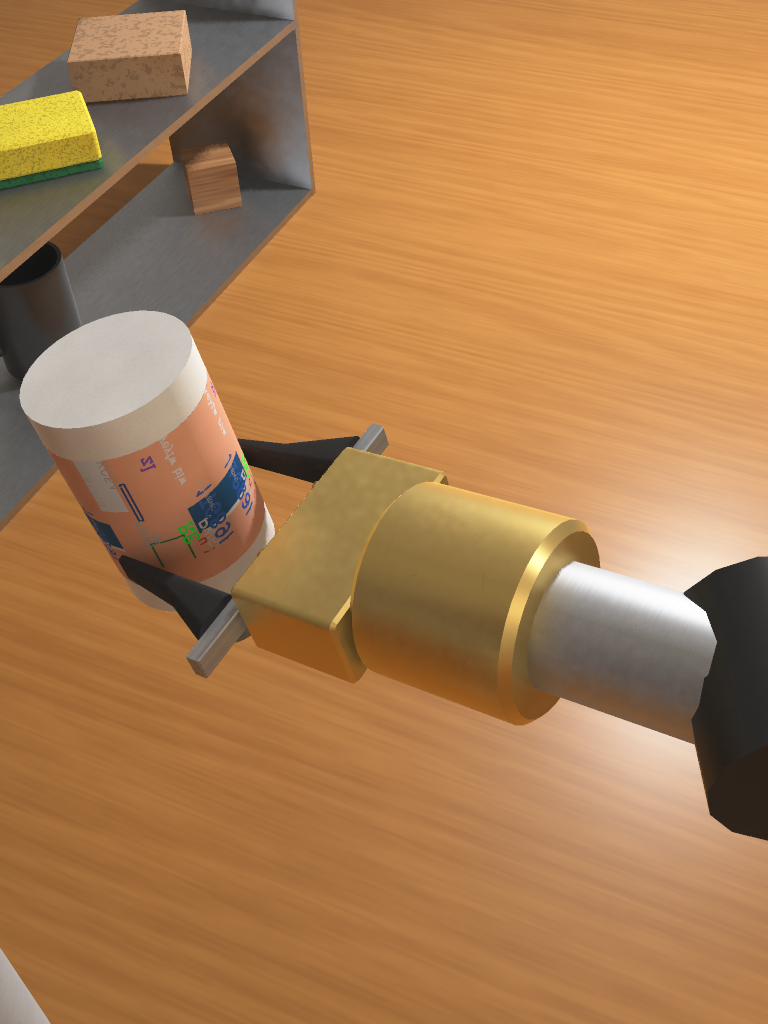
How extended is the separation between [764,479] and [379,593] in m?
0.525

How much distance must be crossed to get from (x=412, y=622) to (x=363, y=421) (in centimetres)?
52.9

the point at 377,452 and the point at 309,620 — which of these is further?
the point at 377,452

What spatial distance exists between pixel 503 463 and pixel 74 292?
1.371 feet

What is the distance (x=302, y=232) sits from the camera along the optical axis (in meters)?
1.054

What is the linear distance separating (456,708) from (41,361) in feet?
1.193

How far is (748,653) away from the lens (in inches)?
12.03

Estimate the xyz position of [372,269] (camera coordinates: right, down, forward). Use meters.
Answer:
(-0.010, -0.212, 1.007)

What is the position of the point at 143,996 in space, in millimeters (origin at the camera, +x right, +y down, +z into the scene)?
(-119, 240, 572)

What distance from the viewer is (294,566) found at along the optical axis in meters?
0.380

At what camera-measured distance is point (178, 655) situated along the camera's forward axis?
72.0 cm

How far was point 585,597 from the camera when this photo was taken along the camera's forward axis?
1.105 feet

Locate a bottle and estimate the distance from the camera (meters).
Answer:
(149, 449), 0.383 meters

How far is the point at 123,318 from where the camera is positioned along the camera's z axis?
0.412 m

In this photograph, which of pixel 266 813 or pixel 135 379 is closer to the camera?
pixel 135 379

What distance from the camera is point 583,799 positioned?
0.636 meters

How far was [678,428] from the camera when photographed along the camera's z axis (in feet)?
2.770

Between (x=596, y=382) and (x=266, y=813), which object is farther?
(x=596, y=382)
